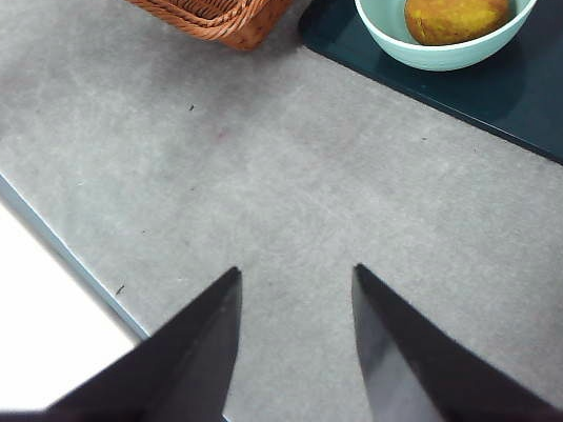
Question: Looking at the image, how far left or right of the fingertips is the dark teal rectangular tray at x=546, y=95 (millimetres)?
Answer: 169 right

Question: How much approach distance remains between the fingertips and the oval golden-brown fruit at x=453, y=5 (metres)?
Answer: 0.233

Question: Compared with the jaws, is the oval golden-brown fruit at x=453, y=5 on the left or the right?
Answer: right

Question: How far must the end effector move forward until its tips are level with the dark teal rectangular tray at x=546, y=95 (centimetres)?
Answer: 21.2

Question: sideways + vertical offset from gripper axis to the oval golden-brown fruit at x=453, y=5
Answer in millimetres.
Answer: 106 right; 58 up

